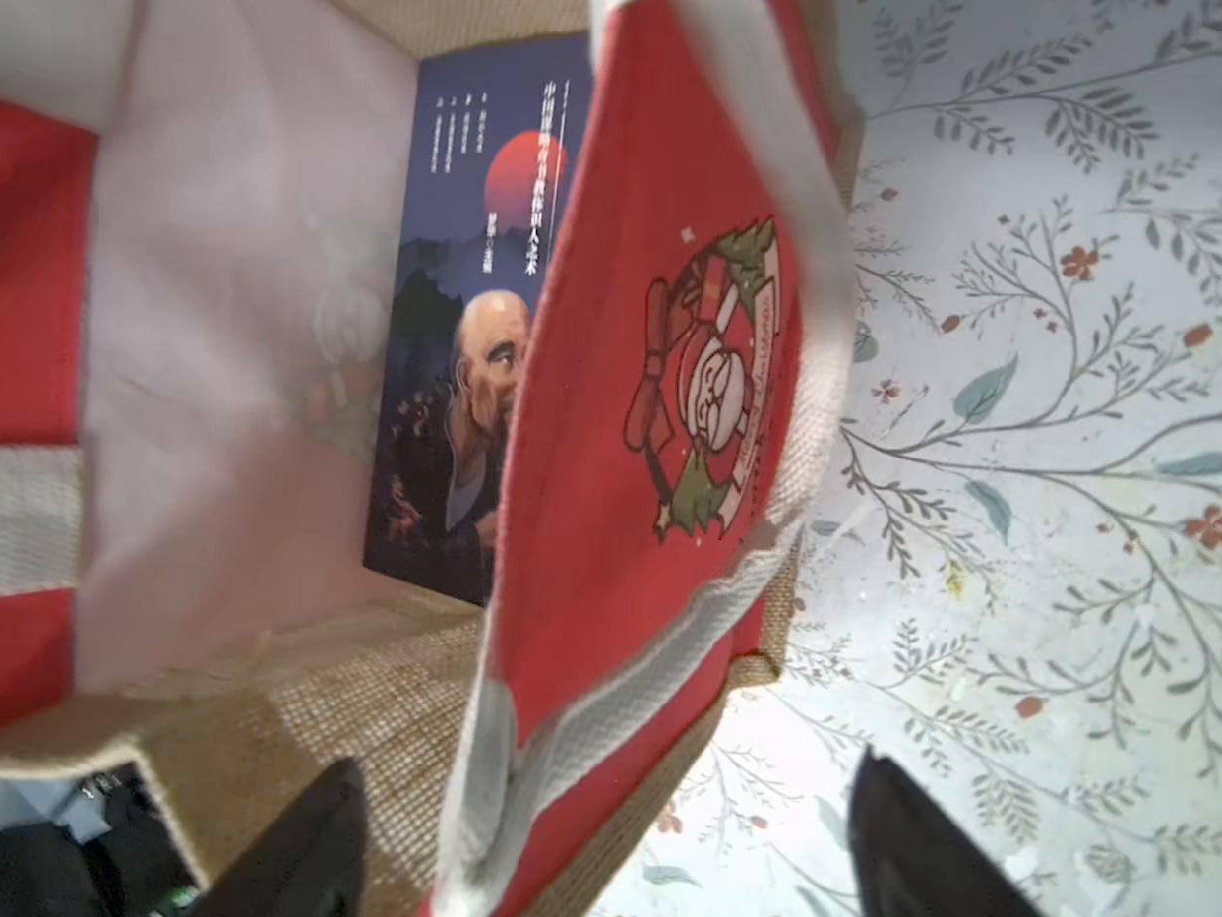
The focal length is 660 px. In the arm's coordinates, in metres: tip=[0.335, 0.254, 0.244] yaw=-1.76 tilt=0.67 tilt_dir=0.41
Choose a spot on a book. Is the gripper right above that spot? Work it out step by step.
Book: pixel (502, 116)
Where the gripper would land: (833, 580)
Offset right in the image ≈ -0.114 m
Offset up in the image ≈ 0.182 m
Image right, in the arm's axes = (cos(yaw), sin(yaw)) = (cos(-1.76), sin(-1.76)) = (-0.188, -0.982)
Image up, in the arm's axes = (-sin(yaw), cos(yaw)) = (0.982, -0.188)
Move = offset right · image right + offset up · image up = -0.114 · (-0.188, -0.982) + 0.182 · (0.982, -0.188) = (0.200, 0.078) m
Goal = tip + move = (0.335, 0.254) + (0.200, 0.078) = (0.535, 0.332) m
Distance to move = √(0.200² + 0.078²) = 0.215 m
Lined up (within 0.02 m)? 0.215 ≥ 0.02, so no
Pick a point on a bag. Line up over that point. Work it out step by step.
Bag: pixel (153, 497)
Where the gripper would land: (833, 580)
Offset right in the image ≈ -0.209 m
Offset up in the image ≈ 0.036 m
Image right, in the arm's axes = (cos(yaw), sin(yaw)) = (cos(-1.76), sin(-1.76)) = (-0.188, -0.982)
Image up, in the arm's axes = (-sin(yaw), cos(yaw)) = (0.982, -0.188)
Move = offset right · image right + offset up · image up = -0.209 · (-0.188, -0.982) + 0.036 · (0.982, -0.188) = (0.075, 0.198) m
Goal = tip + move = (0.335, 0.254) + (0.075, 0.198) = (0.410, 0.452) m
Distance to move = √(0.075² + 0.198²) = 0.212 m
Lined up already (within 0.02 m)? 0.212 ≥ 0.02, so no
